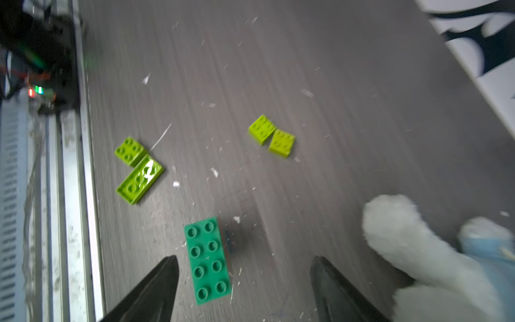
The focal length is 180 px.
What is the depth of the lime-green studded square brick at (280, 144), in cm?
26.2
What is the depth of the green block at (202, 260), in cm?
15.5
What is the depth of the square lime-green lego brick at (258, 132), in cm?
28.2
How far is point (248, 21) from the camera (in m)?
0.368
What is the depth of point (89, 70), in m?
0.327
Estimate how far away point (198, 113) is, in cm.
30.9
